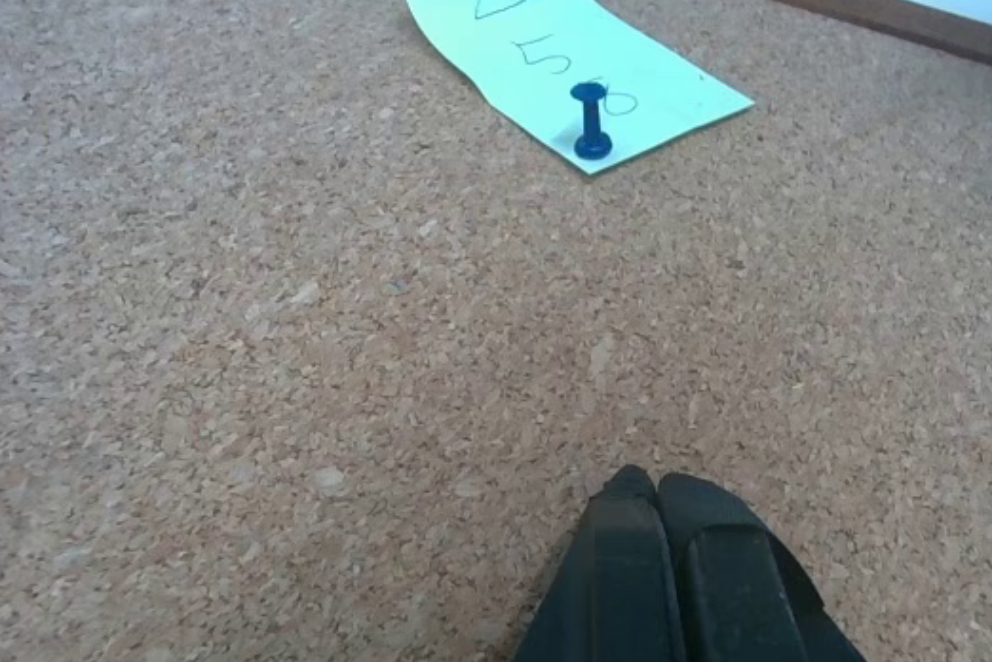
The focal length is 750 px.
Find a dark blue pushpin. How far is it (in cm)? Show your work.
Location: (591, 145)
Edge pixels: (588, 82), (593, 158)
Span in the image = sqrt((593 - 588)^2 + (158 - 82)^2) = 76 px
Physical span ≈ 1.4 cm
Depth = focal length * physical span / span in the image = 750 * 1.4 / 76 = 13.8 cm
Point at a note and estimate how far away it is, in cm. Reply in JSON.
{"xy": [529, 37], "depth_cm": 17.4}
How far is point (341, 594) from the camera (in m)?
0.094
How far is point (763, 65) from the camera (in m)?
0.182
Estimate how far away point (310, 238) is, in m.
0.128
